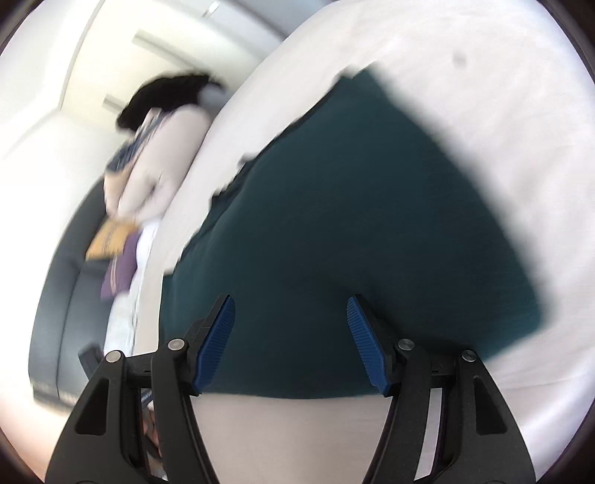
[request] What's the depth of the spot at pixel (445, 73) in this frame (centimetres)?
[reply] 11.4 centimetres.
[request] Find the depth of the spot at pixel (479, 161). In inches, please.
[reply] 3.3 inches.
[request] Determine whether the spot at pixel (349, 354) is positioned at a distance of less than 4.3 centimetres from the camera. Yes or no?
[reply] No.
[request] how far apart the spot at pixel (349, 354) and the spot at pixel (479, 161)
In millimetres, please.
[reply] 121 millimetres.
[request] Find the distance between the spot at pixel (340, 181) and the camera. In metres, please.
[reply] 0.141 metres.
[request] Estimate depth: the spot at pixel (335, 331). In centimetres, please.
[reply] 11.0 centimetres.
